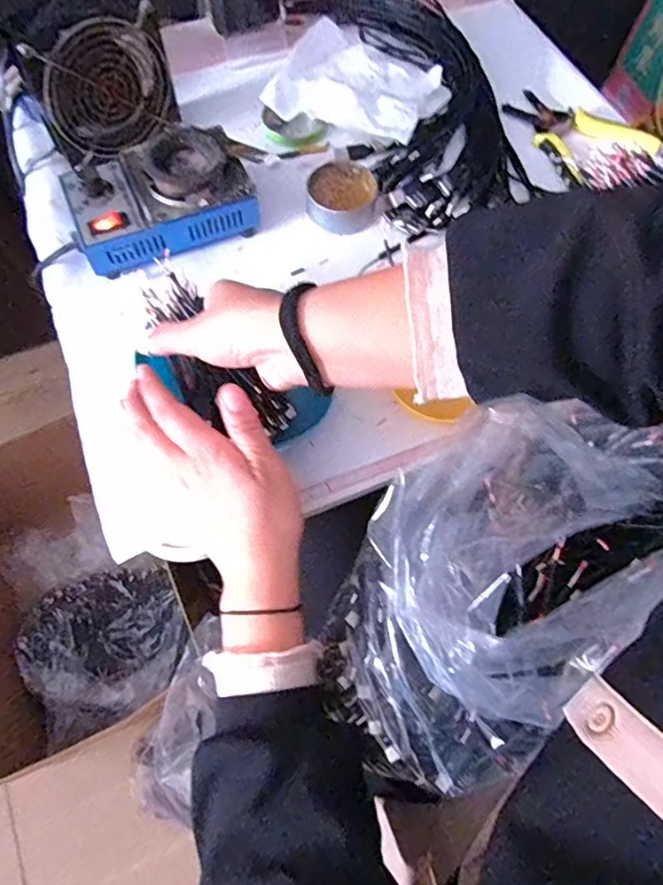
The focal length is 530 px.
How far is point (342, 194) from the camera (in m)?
0.48
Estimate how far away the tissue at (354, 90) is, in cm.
54.5
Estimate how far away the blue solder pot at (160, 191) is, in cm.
46.5
